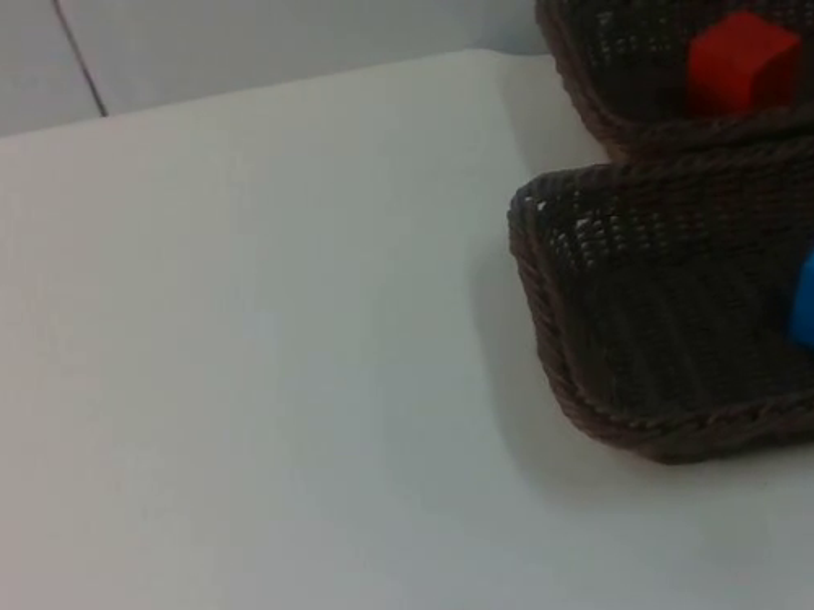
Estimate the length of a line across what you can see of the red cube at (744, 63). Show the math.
Real span: about 6.7 cm
Endpoints: (689, 63), (798, 63)
Span in pixels = 798 - 689 = 109 px
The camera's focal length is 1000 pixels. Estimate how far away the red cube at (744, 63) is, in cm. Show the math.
Depth = focal length * real span / span in pixels = 1000 * 6.7 / 109 = 61.5 cm
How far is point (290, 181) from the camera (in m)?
0.658
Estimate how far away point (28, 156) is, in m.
0.685
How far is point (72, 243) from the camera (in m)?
0.624
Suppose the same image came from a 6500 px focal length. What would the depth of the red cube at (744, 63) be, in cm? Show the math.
Depth = focal length * real span / span in pixels = 6500 * 6.7 / 109 = 399.5 cm
